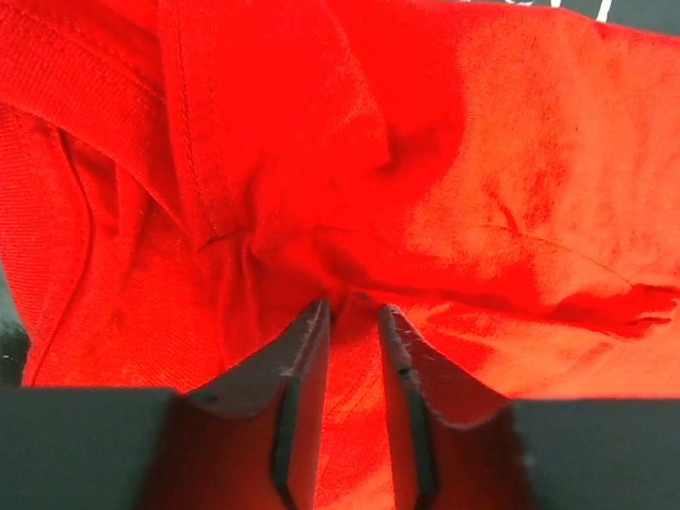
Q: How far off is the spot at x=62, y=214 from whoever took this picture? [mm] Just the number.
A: 125
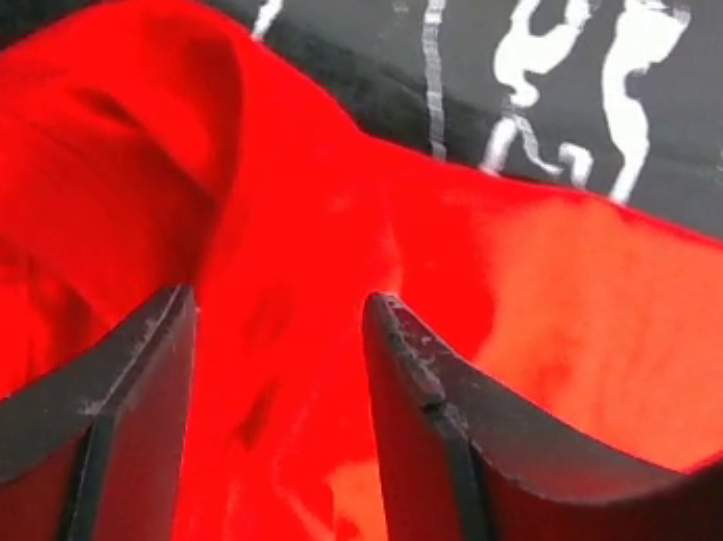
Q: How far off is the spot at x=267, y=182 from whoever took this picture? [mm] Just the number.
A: 159
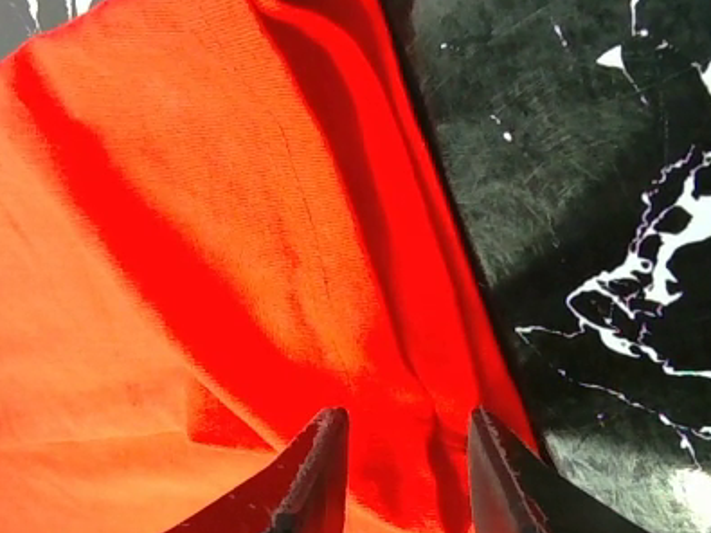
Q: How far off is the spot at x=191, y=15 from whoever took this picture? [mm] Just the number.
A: 141
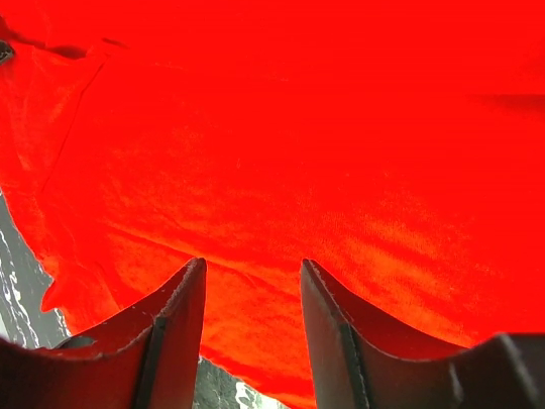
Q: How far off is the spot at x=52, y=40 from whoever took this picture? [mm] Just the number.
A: 305
